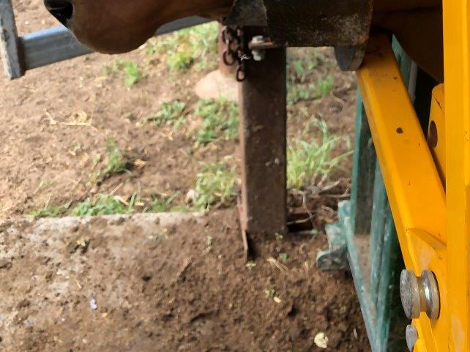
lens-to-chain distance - 1.34m
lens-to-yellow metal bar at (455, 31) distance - 0.79m
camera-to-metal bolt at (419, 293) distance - 0.88m
